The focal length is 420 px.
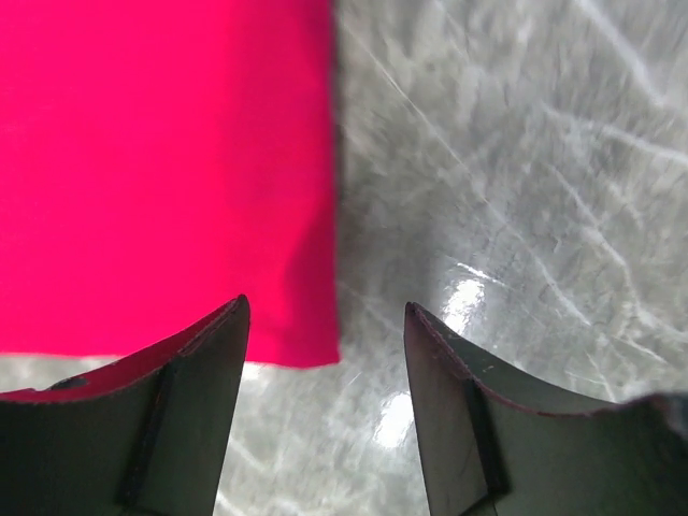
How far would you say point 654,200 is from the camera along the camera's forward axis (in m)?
0.180

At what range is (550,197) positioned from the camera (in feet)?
0.607

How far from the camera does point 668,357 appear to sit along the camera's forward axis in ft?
0.620

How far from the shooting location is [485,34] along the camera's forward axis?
0.586ft

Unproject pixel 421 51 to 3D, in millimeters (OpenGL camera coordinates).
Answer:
(35, 92, -182)

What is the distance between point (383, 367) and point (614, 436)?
169mm

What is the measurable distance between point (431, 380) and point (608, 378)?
136 mm

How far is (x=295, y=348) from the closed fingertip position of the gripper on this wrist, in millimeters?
66

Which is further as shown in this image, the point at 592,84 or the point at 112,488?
the point at 592,84

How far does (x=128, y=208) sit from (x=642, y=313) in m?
0.245

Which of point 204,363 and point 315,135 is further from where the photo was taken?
point 315,135

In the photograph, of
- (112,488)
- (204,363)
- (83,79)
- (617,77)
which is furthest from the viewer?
(83,79)

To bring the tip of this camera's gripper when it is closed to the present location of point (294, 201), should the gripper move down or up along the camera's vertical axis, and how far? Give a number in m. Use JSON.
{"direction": "up", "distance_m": 0.045}

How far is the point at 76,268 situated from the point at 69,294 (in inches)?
0.58

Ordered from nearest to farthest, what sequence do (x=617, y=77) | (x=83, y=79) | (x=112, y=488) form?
(x=112, y=488) < (x=617, y=77) < (x=83, y=79)

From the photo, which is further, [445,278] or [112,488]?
[445,278]

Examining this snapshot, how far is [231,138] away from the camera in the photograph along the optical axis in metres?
0.194

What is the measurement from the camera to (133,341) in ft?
0.706

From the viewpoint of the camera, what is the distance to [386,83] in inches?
7.32

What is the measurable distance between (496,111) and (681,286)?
11.3 cm

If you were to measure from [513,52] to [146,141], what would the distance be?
0.170 meters

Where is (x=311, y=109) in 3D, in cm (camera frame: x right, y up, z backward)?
(-1.4, 6.8, -19.0)

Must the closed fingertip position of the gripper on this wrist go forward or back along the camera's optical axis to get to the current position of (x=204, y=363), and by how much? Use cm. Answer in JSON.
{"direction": "back", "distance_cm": 4.6}

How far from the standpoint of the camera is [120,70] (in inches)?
7.66

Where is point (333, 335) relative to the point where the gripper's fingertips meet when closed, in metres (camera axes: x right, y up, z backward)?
(0.002, -0.019, -0.056)

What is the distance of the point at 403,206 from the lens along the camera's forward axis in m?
0.193

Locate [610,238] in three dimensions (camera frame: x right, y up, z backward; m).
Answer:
(0.118, 0.010, -0.184)
